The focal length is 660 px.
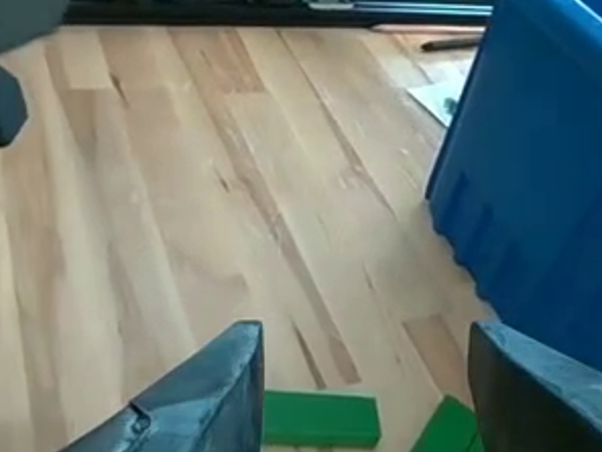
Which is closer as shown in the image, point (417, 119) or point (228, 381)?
point (228, 381)

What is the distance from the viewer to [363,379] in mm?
379

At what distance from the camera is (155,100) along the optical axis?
525 millimetres

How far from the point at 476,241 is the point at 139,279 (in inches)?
8.58

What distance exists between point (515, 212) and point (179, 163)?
23.7cm

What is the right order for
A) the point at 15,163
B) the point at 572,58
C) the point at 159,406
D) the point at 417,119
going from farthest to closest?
the point at 417,119, the point at 15,163, the point at 572,58, the point at 159,406

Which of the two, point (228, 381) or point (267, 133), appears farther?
point (267, 133)

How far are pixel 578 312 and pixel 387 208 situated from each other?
7.03 inches

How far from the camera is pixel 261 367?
0.099 meters

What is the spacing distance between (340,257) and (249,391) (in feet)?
1.178

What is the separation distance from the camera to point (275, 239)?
1.455 ft

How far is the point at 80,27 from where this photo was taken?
0.574 metres

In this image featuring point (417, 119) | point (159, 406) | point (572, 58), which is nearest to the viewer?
point (159, 406)

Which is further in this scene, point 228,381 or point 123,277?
point 123,277

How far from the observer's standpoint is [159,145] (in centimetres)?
48.8

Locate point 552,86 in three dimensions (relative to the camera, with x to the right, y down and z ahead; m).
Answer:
(0.124, -0.068, 0.322)

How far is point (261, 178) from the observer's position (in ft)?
1.596

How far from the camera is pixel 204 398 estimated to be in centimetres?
7.6

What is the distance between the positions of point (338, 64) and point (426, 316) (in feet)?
0.977

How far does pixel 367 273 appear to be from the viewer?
1.446 feet

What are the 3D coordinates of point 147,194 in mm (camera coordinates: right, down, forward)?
(-104, -21, 449)

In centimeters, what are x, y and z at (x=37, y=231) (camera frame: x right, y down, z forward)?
(-16.2, 0.3, 40.4)

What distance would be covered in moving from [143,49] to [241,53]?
0.088 meters
